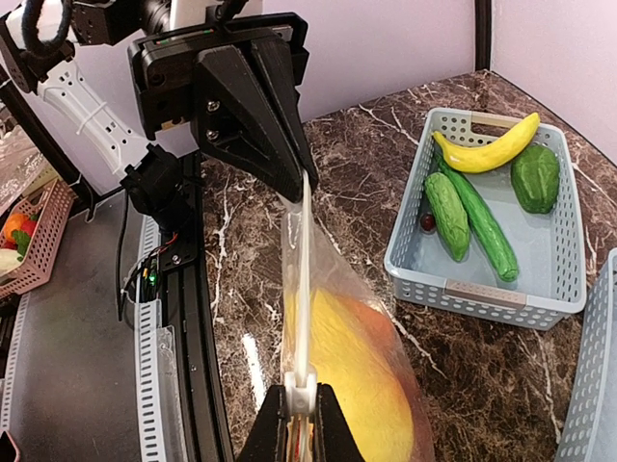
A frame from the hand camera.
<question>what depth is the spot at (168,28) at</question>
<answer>It's 15.2 cm away.</answer>
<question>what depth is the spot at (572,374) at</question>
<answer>It's 24.8 cm away.</answer>
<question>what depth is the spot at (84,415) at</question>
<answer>It's 35.6 cm away.</answer>
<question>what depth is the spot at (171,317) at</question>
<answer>It's 43.7 cm away.</answer>
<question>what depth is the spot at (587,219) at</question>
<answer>It's 34.9 cm away.</answer>
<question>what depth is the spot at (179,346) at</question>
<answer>It's 39.9 cm away.</answer>
